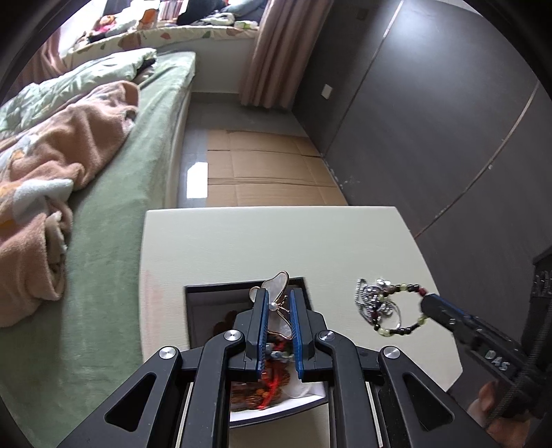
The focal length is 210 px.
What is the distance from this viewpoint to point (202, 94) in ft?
4.120

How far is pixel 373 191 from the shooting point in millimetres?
871

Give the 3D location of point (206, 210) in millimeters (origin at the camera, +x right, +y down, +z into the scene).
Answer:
(-93, -38, 266)

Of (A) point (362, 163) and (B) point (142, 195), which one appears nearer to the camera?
(B) point (142, 195)

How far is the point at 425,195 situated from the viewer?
61.5cm

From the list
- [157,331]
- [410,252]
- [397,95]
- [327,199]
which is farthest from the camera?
[327,199]

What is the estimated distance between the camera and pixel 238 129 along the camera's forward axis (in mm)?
1204

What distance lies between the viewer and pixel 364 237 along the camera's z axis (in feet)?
1.036

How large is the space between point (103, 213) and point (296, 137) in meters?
1.328

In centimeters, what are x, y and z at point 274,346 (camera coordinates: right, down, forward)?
(-0.2, 9.3, 16.9)

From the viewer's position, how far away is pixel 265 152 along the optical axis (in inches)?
44.22

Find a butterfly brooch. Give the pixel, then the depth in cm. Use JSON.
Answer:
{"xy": [276, 293], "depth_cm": 13.8}

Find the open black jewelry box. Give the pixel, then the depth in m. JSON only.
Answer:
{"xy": [206, 303], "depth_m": 0.180}

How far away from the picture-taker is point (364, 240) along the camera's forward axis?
312mm

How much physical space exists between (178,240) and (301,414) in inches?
9.36

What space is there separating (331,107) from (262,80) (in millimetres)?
535

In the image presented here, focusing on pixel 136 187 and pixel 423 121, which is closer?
pixel 136 187

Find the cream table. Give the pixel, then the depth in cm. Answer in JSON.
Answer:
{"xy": [276, 237], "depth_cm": 27.3}

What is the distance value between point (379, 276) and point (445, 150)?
588mm

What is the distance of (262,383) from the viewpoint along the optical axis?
0.504ft
